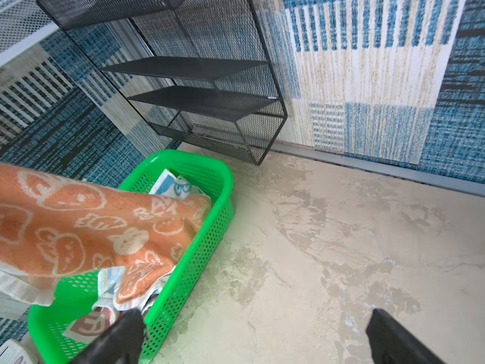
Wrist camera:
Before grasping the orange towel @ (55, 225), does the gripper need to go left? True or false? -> true
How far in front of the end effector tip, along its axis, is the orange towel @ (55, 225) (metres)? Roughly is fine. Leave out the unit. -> 0.16
